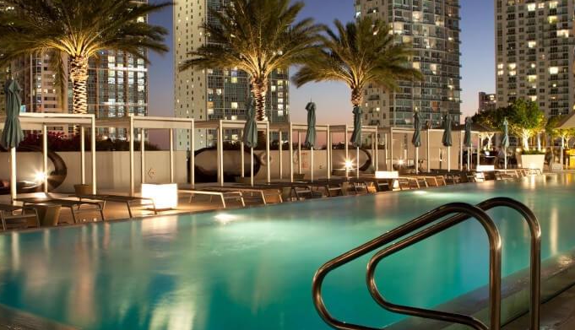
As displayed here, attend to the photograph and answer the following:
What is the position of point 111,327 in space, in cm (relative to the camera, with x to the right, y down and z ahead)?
(-137, 127, 484)

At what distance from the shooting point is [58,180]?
56.9ft

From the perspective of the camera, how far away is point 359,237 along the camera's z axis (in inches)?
375

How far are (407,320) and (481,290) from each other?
3.58 ft

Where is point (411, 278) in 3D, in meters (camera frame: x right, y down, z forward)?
(1.35, 1.24, 6.98)

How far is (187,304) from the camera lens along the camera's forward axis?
5.60 meters

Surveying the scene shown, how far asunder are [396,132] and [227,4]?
8.95 metres

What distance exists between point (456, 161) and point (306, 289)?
32.0 metres

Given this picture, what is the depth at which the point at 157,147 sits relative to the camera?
2747cm

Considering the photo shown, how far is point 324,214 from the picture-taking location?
39.1 ft

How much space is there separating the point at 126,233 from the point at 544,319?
589 cm

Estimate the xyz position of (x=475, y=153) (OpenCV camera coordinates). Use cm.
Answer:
(1442, -88, 4984)

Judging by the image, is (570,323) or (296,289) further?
(296,289)

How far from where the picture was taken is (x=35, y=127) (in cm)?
1648

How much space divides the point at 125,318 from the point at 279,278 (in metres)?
2.05

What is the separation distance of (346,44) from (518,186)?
509 inches

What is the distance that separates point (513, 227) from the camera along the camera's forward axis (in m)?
10.2

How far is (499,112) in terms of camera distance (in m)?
49.1

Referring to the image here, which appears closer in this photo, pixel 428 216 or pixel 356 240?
pixel 428 216

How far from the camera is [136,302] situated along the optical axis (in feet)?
18.1

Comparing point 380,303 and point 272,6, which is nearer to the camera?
point 380,303

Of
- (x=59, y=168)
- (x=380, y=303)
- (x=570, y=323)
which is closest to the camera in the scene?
(x=380, y=303)

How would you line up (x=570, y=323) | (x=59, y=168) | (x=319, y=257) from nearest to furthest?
1. (x=570, y=323)
2. (x=319, y=257)
3. (x=59, y=168)
